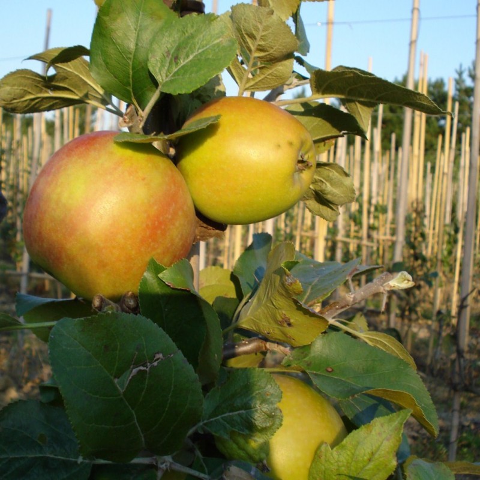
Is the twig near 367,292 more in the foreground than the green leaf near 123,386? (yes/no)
no
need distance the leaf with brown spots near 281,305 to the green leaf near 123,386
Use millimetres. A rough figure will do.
87
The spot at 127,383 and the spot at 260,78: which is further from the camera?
spot at 260,78
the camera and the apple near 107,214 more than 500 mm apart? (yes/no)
no
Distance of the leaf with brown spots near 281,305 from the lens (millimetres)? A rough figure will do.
382
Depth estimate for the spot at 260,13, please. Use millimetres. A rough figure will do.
411
